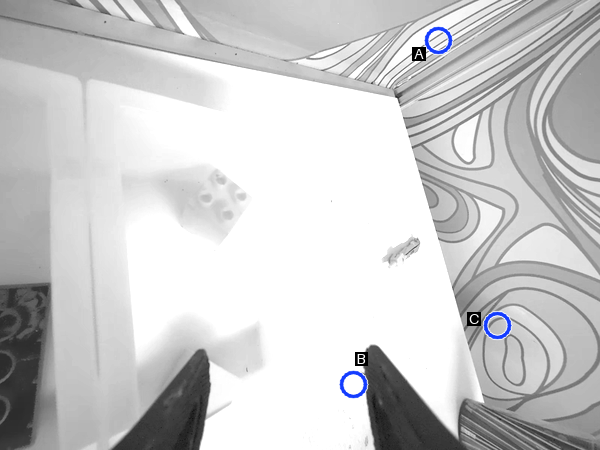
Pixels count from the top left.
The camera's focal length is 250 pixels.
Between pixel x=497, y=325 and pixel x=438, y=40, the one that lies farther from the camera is pixel x=497, y=325.
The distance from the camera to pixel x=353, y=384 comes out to two hundred sixty-nine millimetres.
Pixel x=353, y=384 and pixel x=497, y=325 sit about three hundred ninety-six millimetres from each other.
